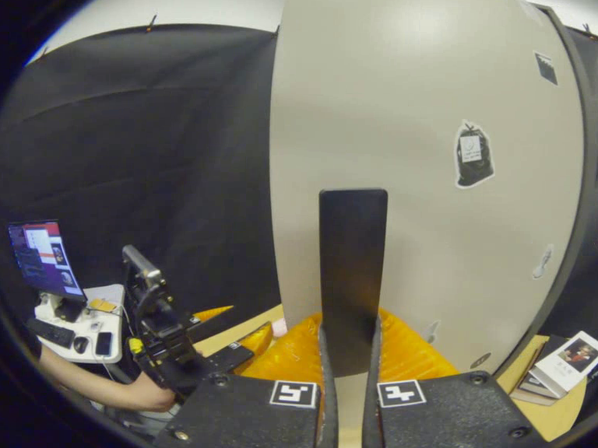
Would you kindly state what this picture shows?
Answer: The picture shows a gripper positioned at a dark upright bar on a large pale grey panel, with black fabric and a computer desk in the background.
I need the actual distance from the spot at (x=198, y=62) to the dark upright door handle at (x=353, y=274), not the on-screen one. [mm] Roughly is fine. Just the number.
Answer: 1034
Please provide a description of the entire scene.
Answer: A gripper with orange parts and black-and-white square markers faces a large pale grey panel bearing a dark upright bar and several stickers. Black fabric hangs behind it, and to the left there is a white desk with a monitor, a keyboard and a mouse, along with a person's arm and another mechanical device. Books or boxes rest on a pale wooden surface at the lower right.
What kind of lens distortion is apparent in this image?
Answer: Wide-angle, fisheye-style distortion
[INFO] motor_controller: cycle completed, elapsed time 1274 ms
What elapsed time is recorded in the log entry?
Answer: 1274 ms
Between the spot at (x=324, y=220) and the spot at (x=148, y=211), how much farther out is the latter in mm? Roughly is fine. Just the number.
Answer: 845
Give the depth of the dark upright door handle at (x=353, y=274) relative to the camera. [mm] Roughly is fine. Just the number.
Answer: 106
